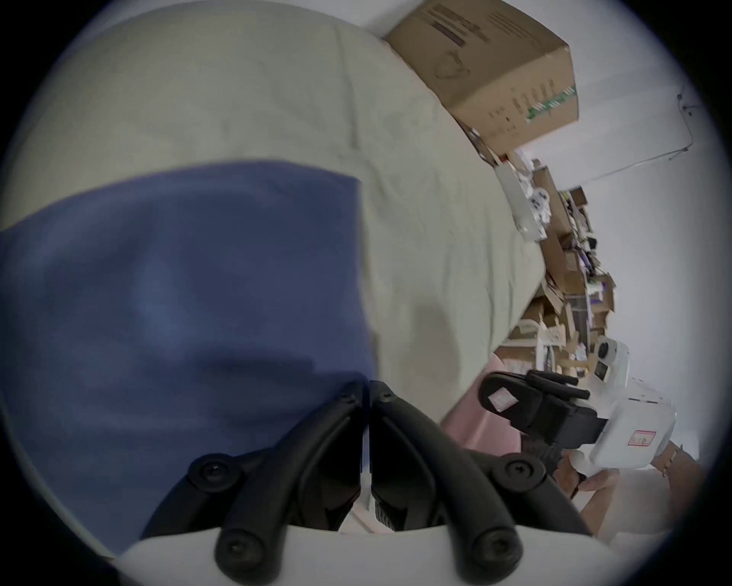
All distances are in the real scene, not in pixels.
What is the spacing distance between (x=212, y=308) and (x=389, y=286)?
12.1cm

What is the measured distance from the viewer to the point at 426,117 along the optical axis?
0.321 metres

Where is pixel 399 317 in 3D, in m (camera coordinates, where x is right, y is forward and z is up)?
(0.026, 0.166, -0.019)

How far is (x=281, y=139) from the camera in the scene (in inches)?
5.28

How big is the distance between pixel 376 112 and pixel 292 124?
0.143m

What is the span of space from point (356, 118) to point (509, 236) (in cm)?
43.3

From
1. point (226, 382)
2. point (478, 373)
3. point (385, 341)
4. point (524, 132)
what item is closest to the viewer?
point (226, 382)

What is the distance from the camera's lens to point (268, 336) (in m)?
0.108

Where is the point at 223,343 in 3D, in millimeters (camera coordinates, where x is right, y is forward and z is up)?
(-73, 93, -25)

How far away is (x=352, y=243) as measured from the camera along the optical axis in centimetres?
15.1

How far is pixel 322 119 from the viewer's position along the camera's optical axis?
163mm

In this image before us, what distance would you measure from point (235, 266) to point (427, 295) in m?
0.156

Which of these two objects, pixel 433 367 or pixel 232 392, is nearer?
pixel 232 392

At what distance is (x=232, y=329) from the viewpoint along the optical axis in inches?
3.82

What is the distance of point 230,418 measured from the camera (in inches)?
3.44

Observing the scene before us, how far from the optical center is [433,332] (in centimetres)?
19.1

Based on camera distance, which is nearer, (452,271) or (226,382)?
(226,382)

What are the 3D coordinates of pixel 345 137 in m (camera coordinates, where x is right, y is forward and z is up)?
(-0.020, 0.175, 0.153)

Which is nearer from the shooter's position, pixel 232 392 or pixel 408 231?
pixel 232 392

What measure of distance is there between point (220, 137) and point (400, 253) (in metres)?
0.173

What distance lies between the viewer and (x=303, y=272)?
0.127 m

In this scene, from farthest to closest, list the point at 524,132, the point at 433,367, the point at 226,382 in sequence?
1. the point at 524,132
2. the point at 433,367
3. the point at 226,382

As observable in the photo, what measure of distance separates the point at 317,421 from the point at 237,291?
76 millimetres
